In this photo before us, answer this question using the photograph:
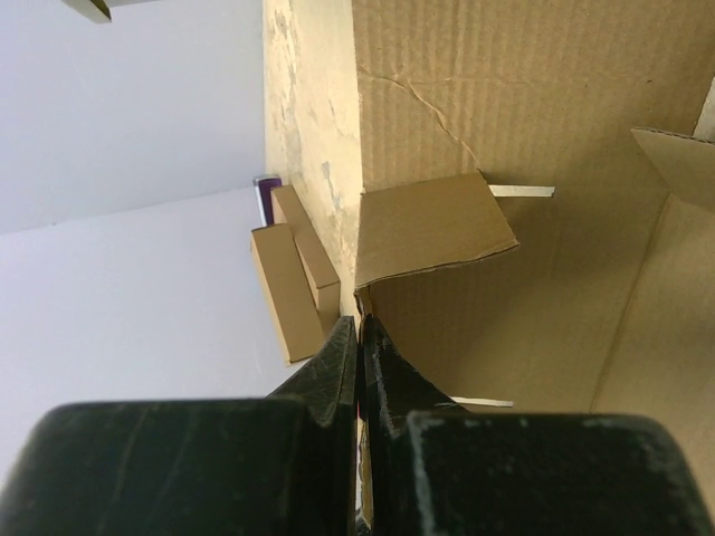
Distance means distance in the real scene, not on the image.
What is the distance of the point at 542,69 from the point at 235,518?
0.14 metres

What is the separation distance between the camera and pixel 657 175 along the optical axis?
0.465ft

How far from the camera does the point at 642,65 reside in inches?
4.99

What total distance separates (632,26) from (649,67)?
1.4cm

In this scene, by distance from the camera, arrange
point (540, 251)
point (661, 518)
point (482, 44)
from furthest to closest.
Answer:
point (540, 251) → point (482, 44) → point (661, 518)

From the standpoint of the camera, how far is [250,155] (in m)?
0.80

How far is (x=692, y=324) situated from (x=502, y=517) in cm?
15.3

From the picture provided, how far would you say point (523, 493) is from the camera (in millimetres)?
30

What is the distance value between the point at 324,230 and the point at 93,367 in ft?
1.53

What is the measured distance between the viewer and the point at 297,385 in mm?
87

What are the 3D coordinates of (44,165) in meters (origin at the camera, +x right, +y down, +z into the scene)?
(-0.483, -0.163, 0.650)

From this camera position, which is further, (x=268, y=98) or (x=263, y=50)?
(x=268, y=98)

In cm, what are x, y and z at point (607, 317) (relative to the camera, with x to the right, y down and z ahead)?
(9.3, 1.7, 16.9)

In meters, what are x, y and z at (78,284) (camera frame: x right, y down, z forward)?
(-0.497, 0.016, 0.751)

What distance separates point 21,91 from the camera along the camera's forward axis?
1.752 feet

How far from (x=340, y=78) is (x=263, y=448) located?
382 millimetres

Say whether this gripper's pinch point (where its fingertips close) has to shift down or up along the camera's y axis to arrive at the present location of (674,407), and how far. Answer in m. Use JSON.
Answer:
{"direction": "down", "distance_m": 0.031}

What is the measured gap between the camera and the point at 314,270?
1.826 feet

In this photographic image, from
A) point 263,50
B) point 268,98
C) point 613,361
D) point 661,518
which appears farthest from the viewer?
point 268,98

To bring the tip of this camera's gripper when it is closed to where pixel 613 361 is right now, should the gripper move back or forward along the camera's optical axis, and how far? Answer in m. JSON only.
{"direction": "forward", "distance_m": 0.029}

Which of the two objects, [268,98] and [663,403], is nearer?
[663,403]

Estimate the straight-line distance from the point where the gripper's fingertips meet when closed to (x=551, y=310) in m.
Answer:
0.07

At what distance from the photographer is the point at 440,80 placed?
0.13 m

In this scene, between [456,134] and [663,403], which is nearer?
[456,134]

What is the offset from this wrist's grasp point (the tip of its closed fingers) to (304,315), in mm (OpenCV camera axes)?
(-78, 34, 416)

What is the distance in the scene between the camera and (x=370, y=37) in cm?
12.3

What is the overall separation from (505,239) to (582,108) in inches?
1.95
